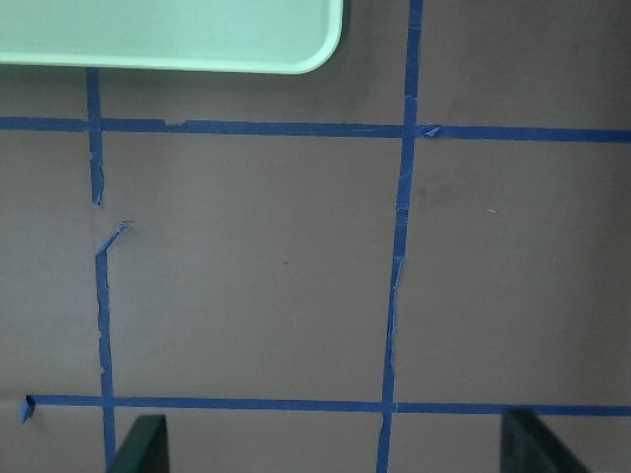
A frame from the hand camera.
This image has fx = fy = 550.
I need to center on the green tray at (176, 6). Shift left or right? -> Left.
